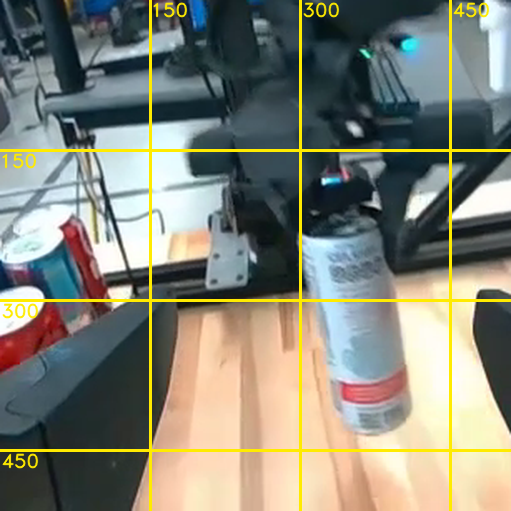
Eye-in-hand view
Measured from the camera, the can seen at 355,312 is 34.2 cm away.
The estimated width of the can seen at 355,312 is 5.2 cm.
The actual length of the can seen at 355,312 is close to 15.8 cm.
